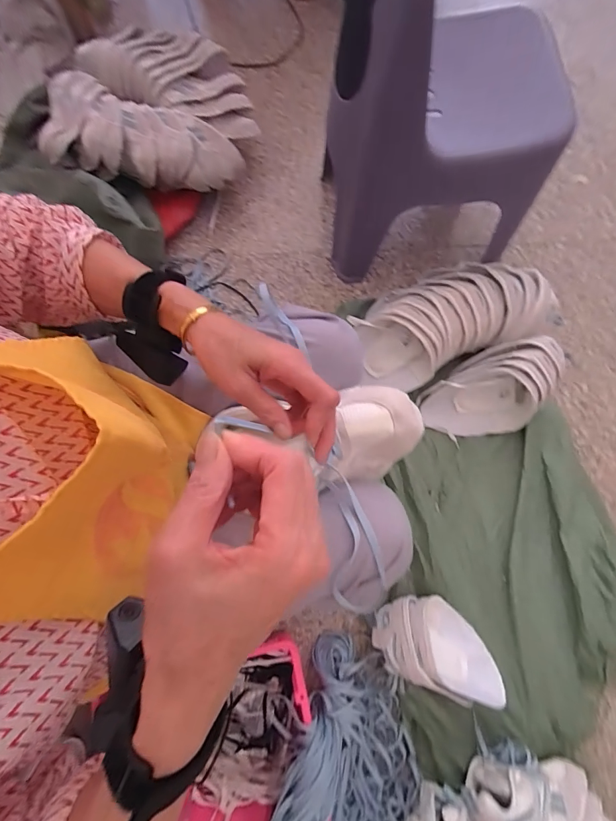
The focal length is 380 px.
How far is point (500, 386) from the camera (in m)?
0.746
